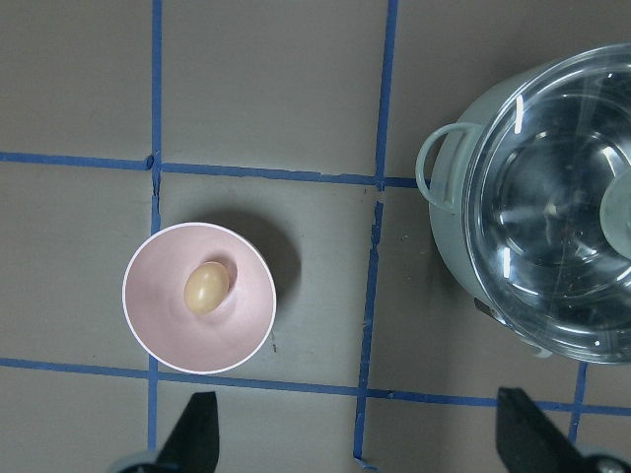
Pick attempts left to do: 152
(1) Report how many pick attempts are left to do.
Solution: 152 pick attempts
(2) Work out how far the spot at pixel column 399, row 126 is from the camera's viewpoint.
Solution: 47.4 cm
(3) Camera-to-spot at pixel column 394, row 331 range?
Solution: 50.7 cm
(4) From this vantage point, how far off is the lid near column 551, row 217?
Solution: 44.6 cm
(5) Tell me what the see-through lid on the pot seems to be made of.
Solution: It seems to be made of clear glass or a similar transparent material.
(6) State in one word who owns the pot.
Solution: Unknown
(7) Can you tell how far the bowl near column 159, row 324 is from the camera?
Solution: 47.2 cm
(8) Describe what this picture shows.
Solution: A pink bowl holding a small tan, rounded object sits on a grey surface marked with a grid of blue lines, next to a pale green pot with a transparent lid, with dark gripper parts at the bottom edge.
